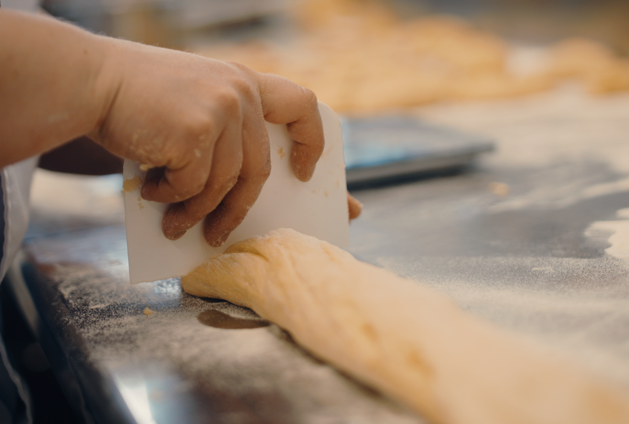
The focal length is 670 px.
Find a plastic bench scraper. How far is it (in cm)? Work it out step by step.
Location: (260, 219)
Endpoints: (128, 247), (343, 176)
Span in the image = √((343 - 128)² + (247 - 176)²) = 226 px
Real span ≈ 12.3 cm
Depth = focal length · real span / span in the image = 670 · 12.3 / 226 = 36.5 cm
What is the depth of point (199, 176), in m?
0.301
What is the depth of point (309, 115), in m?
0.345
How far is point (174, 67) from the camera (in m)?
0.298
